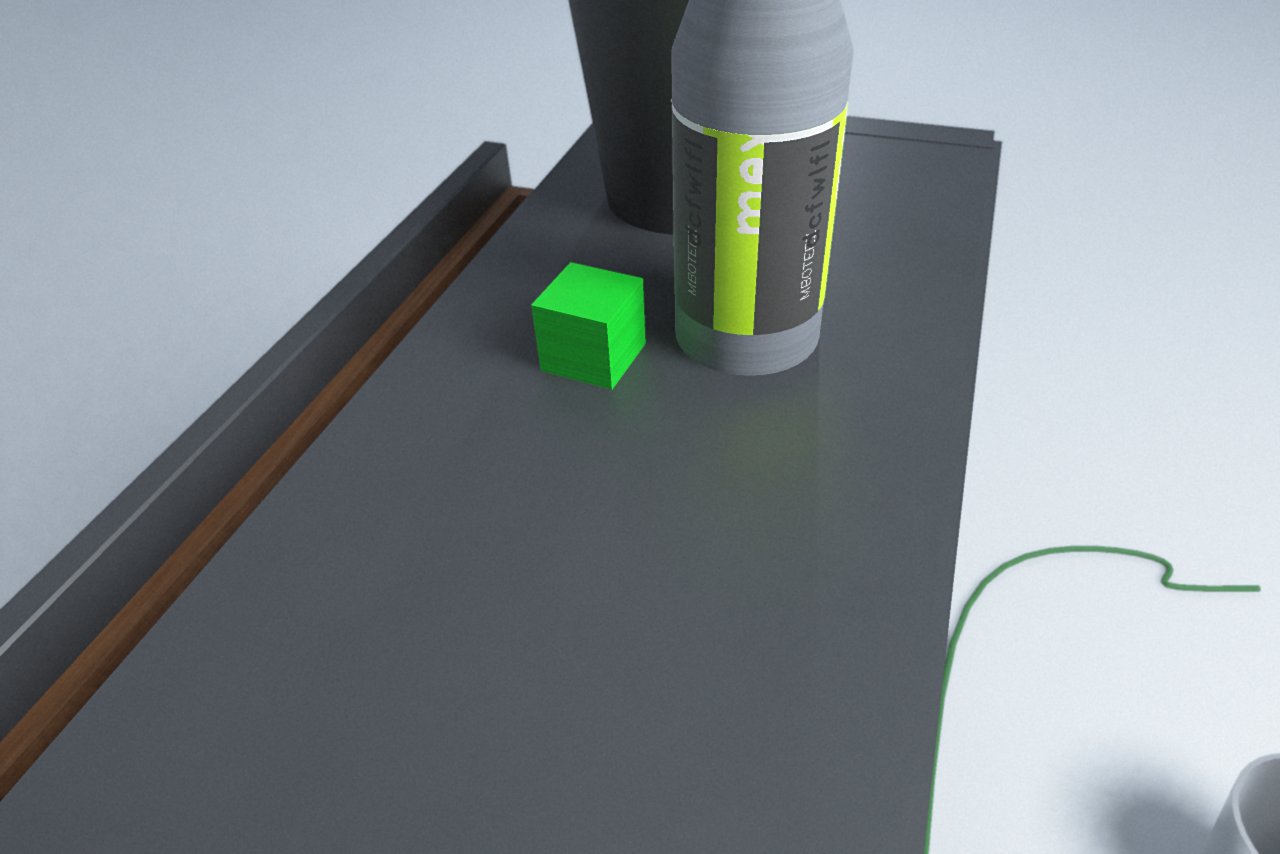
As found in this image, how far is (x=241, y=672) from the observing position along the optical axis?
19.9 cm

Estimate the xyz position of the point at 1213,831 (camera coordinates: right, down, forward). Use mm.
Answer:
(328, 231, 516)

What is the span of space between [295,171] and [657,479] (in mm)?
1246

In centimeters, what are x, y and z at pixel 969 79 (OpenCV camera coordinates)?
(53.5, -56.4, 146.3)

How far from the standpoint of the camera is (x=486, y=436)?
0.830 feet

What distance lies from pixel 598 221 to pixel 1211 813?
1.843ft

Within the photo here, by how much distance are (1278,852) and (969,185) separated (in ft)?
1.561

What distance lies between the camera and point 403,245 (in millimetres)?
368

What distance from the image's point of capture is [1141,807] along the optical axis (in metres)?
0.588

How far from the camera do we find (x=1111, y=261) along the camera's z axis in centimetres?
105.9

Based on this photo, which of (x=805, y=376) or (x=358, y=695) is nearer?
(x=358, y=695)

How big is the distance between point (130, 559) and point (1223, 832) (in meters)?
0.556

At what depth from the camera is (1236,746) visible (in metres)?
0.616

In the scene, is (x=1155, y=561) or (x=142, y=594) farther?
(x=1155, y=561)

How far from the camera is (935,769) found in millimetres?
607

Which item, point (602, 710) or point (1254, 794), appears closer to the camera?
point (602, 710)

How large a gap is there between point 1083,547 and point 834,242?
53.9 cm

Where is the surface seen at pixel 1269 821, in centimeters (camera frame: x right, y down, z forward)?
(37.4, 23.4, 53.5)

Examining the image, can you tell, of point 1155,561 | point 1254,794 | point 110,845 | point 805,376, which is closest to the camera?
point 110,845

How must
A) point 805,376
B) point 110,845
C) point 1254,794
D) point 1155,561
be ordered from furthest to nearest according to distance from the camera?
1. point 1155,561
2. point 1254,794
3. point 805,376
4. point 110,845

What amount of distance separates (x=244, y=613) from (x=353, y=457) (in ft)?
0.175

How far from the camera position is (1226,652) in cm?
67.0

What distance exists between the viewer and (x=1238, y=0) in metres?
1.686
